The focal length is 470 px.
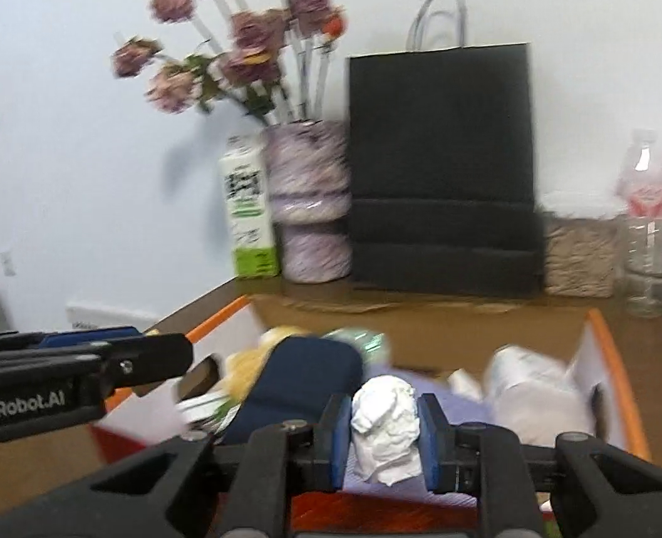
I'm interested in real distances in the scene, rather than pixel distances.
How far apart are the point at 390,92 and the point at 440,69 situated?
0.243ft

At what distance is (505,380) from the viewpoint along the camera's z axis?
29.8cm

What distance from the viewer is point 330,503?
0.202 metres

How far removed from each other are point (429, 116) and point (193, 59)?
1.178 ft

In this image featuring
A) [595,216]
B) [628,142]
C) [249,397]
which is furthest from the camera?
[628,142]

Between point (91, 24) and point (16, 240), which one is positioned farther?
point (16, 240)

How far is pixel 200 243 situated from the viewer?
943mm

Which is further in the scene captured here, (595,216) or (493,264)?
(493,264)

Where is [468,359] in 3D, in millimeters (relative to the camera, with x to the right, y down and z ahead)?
(121, 80, 395)

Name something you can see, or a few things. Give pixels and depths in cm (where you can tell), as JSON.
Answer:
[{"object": "crumpled white paper wad", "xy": [386, 431], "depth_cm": 12.7}, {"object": "blurred clear bottle", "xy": [533, 394]}, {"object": "navy roll", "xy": [299, 381], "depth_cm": 30.1}]

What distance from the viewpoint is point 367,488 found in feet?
0.633

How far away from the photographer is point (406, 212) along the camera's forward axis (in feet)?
2.017

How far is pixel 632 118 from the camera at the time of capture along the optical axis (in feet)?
1.754

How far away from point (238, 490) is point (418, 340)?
1.156ft

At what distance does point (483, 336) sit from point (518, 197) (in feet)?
0.775

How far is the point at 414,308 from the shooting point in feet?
1.322

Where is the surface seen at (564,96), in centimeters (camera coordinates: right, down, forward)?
(32.5, -25.3, 57.1)

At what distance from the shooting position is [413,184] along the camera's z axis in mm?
601
